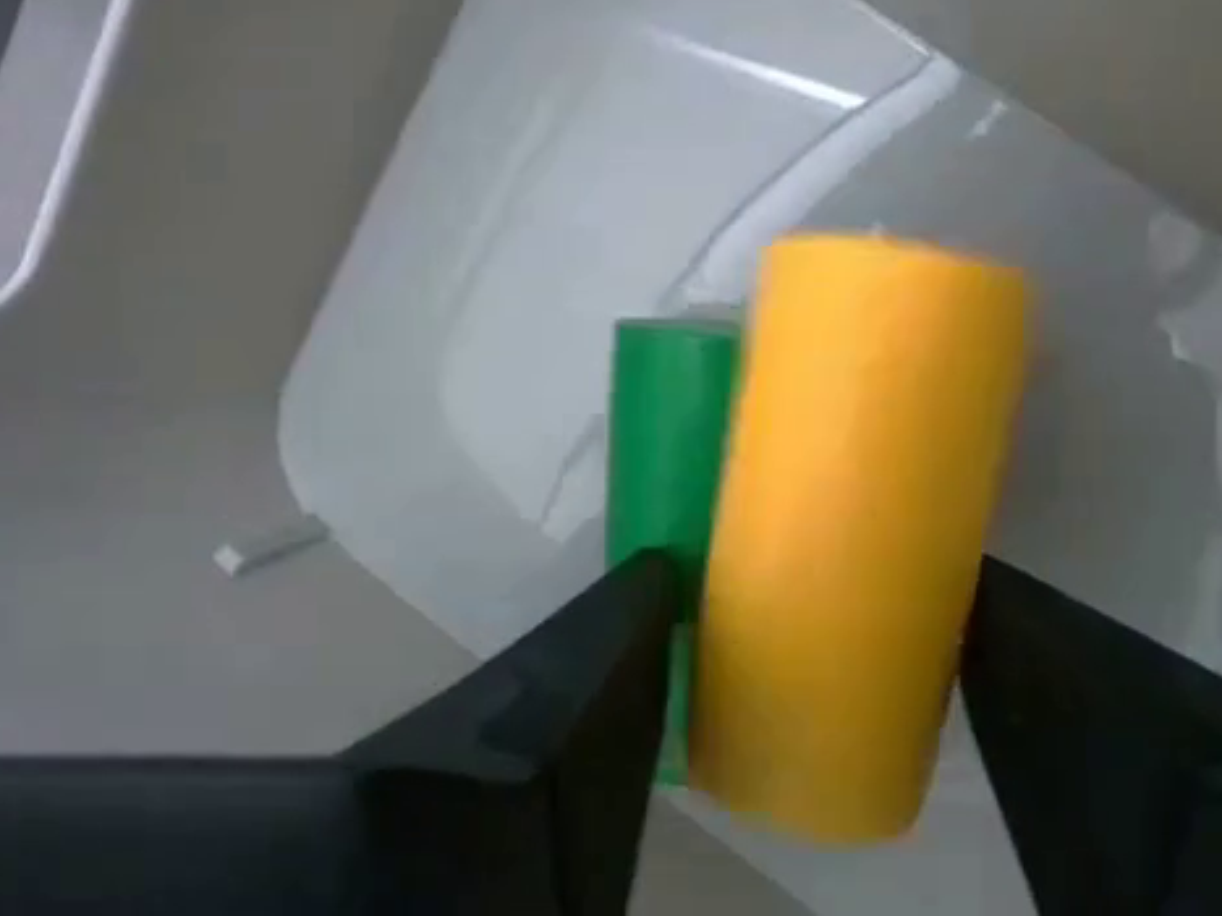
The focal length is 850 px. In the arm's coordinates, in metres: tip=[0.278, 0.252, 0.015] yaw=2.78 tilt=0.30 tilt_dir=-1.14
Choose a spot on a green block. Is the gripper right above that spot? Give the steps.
Green block: pixel (665, 472)
Where the gripper would land: (815, 601)
Error right in the picture: about -0.019 m
Error up in the picture: about 0.016 m
Picture right, in the arm's axes = (cos(yaw), sin(yaw)) = (cos(2.78), sin(2.78)) = (-0.935, 0.354)
Picture up, in the arm's axes = (-sin(yaw), cos(yaw)) = (-0.354, -0.935)
Move = error right * picture right + error up * picture up = -0.019 * (-0.935, 0.354) + 0.016 * (-0.354, -0.935) = (0.012, -0.022) m
Target = tip + move = (0.278, 0.252) + (0.012, -0.022) = (0.290, 0.230) m
Distance to move = sqrt(0.012^2 + (-0.022)^2) = 0.025 m
Lined up (within 0.02 m)? 0.025 >= 0.02, so no
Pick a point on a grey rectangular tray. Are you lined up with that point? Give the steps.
Grey rectangular tray: pixel (522, 315)
Where the gripper would land: (815, 601)
Error right in the picture: about -0.049 m
Error up in the picture: about 0.037 m
Picture right, in the arm's axes = (cos(yaw), sin(yaw)) = (cos(2.78), sin(2.78)) = (-0.935, 0.354)
Picture up, in the arm's axes = (-sin(yaw), cos(yaw)) = (-0.354, -0.935)
Move = error right * picture right + error up * picture up = -0.049 * (-0.935, 0.354) + 0.037 * (-0.354, -0.935) = (0.033, -0.052) m
Target = tip + move = (0.278, 0.252) + (0.033, -0.052) = (0.311, 0.200) m
Distance to move = sqrt(0.033^2 + (-0.052)^2) = 0.062 m
Lined up (within 0.02 m)? 0.062 >= 0.02, so no
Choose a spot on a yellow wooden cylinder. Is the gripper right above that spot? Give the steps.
Yellow wooden cylinder: pixel (859, 522)
Where the gripper would land: (815, 601)
Error right in the picture: about 0.007 m
Error up in the picture: about 0.015 m
Picture right, in the arm's axes = (cos(yaw), sin(yaw)) = (cos(2.78), sin(2.78)) = (-0.935, 0.354)
Picture up, in the arm's axes = (-sin(yaw), cos(yaw)) = (-0.354, -0.935)
Move = error right * picture right + error up * picture up = 0.007 * (-0.935, 0.354) + 0.015 * (-0.354, -0.935) = (-0.012, -0.012) m
Target = tip + move = (0.278, 0.252) + (-0.012, -0.012) = (0.266, 0.240) m
Distance to move = sqrt((-0.012)^2 + (-0.012)^2) = 0.017 m
Lined up (within 0.02 m)? 0.017 < 0.02, so yes
